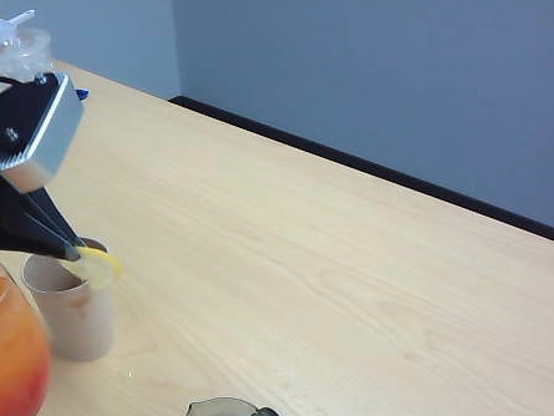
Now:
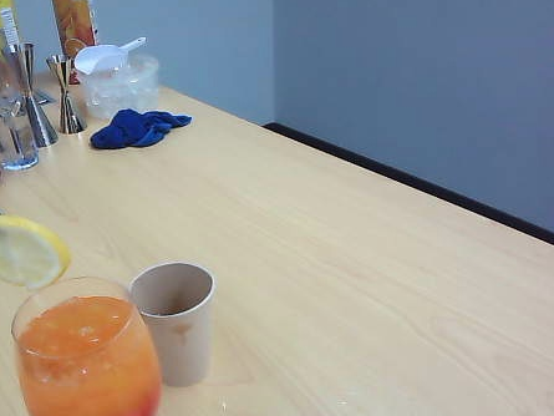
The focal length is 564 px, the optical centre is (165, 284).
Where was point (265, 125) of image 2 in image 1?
[171, 98]
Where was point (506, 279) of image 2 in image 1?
[387, 231]
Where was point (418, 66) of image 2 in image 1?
[311, 34]
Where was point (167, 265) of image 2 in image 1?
hidden
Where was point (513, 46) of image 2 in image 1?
[395, 11]
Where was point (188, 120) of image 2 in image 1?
[85, 94]
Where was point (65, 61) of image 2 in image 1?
out of view
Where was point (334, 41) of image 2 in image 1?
[230, 11]
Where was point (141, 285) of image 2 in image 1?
[35, 263]
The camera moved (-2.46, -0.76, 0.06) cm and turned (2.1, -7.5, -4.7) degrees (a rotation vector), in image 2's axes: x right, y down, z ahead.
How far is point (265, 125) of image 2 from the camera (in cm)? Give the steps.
In image 1: (171, 98)
Lens distortion: small
Without the rotation = (171, 98) rotated by (-2.1, 7.5, 4.7) degrees = (259, 123)
Disparity in x = 259 - 265 = -6 px, too small to triangulate
Estimated depth: about 259.7 cm
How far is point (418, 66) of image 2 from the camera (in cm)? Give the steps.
In image 1: (311, 34)
Lens distortion: small
Without the rotation = (311, 34) rotated by (-2.1, 7.5, 4.7) degrees = (410, 64)
Disparity in x = 410 - 418 = -8 px, too small to triangulate
Estimated depth: about 183.5 cm
